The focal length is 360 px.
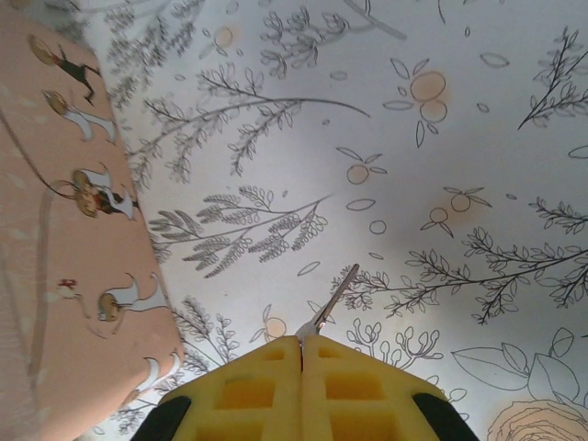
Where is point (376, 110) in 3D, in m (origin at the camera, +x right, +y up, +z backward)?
(0.032, 0.044, -0.143)

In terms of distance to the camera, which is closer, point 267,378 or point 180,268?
point 267,378

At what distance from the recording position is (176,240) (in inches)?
6.68

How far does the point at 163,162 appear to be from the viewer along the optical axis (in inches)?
6.80

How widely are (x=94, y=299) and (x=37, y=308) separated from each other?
0.071 feet

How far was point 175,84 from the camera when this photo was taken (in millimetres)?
171

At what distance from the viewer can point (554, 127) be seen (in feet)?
0.409

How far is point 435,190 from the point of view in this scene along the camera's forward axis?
0.136 metres

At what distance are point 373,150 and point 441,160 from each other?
2.6 cm

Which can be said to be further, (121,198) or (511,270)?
(121,198)

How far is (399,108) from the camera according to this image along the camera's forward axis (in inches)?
5.53

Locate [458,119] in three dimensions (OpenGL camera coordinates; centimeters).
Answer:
(6.1, 3.8, -13.4)

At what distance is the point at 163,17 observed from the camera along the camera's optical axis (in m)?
0.174

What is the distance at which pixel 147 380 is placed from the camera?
0.471 feet

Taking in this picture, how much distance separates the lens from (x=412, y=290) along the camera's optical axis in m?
0.138

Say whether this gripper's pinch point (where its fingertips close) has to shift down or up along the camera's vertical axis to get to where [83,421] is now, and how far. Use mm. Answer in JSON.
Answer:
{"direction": "down", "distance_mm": 29}

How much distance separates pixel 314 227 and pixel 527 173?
3.19 inches

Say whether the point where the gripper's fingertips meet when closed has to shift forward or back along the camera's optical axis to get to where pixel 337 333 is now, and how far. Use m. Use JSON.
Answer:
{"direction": "forward", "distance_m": 0.053}

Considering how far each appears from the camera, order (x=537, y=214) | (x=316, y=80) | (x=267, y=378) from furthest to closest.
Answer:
1. (x=316, y=80)
2. (x=537, y=214)
3. (x=267, y=378)

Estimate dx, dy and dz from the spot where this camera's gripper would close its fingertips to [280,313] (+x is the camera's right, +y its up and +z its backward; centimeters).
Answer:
(-0.8, -0.4, -6.1)

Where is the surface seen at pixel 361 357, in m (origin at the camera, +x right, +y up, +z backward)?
(0.014, -0.030, -0.077)

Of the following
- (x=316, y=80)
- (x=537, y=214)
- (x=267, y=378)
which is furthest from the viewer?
(x=316, y=80)

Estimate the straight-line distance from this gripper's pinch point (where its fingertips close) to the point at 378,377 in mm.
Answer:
28

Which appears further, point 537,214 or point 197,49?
point 197,49

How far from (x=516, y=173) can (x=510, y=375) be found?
0.239 feet

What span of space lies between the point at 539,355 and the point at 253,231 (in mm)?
118

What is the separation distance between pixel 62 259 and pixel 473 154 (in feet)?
0.502
